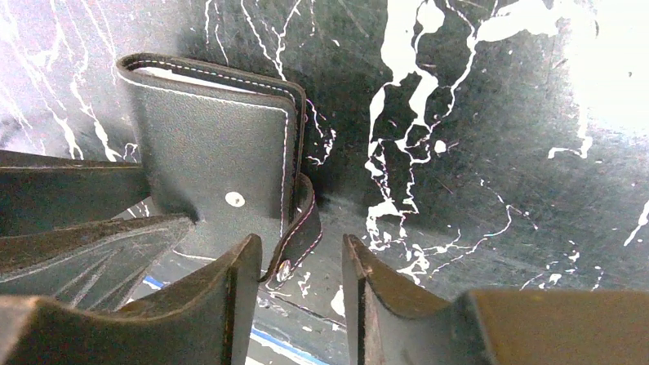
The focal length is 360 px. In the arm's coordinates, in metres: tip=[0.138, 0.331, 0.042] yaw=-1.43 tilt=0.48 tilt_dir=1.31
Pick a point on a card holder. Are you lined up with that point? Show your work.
Card holder: pixel (219, 114)
Going straight down, the gripper lands at: (298, 241)
Offset right in the picture ≈ -0.034 m
Offset up in the picture ≈ 0.049 m
Picture right, in the arm's axes = (cos(yaw), sin(yaw)) = (cos(-1.43), sin(-1.43)) = (0.140, -0.990)
Picture up, in the arm's axes = (-sin(yaw), cos(yaw)) = (0.990, 0.140)
Move = offset right × picture right + offset up × picture up = -0.034 × (0.140, -0.990) + 0.049 × (0.990, 0.140) = (0.044, 0.041) m
Goal = tip + move = (0.138, 0.331) + (0.044, 0.041) = (0.182, 0.372) m
Distance to move = √(0.044² + 0.041²) = 0.060 m
Lined up (within 0.02 m)? 0.060 ≥ 0.02, so no
